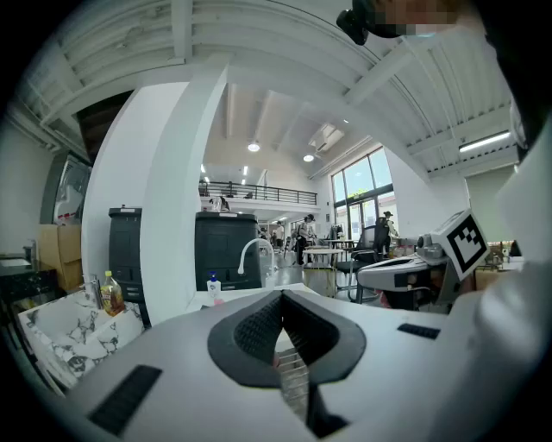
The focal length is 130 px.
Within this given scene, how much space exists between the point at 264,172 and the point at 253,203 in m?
1.781

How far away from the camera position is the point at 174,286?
462 millimetres

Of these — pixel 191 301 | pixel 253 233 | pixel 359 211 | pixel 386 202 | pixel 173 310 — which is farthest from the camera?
pixel 359 211

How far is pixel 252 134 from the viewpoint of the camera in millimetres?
4950

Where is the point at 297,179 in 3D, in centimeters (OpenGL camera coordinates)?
(98.8, 237.2, -677.0)

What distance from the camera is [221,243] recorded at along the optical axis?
0.921m

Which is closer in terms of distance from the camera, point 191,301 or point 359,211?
point 191,301

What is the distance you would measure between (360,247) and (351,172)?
482.8 centimetres

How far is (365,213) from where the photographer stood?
182.49 inches

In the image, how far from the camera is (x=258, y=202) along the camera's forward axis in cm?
603.4

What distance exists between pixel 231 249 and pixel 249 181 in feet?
19.438

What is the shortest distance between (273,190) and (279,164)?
1333mm

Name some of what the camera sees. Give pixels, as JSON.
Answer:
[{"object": "faucet", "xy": [242, 262]}]

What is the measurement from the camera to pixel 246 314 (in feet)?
0.224

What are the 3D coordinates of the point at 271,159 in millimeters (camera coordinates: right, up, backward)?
(-371, 3176, -5984)

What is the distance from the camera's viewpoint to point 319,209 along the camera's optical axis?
6.799 metres

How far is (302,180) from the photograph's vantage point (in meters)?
6.873

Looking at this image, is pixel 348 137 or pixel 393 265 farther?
pixel 348 137
